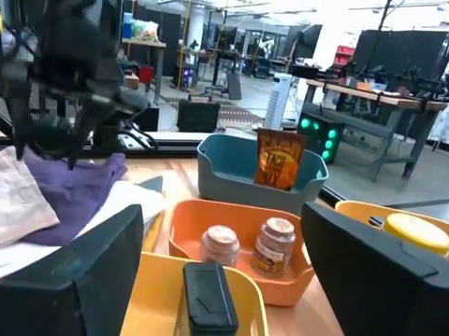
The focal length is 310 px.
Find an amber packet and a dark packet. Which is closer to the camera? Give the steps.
Amber packet: at (278, 159), depth: about 48.9 cm
Dark packet: at (210, 298), depth: about 20.0 cm
Depths: 20.0 < 48.9
Closer: dark packet
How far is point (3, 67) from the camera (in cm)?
26.1
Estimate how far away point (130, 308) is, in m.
0.276
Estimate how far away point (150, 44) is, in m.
4.590
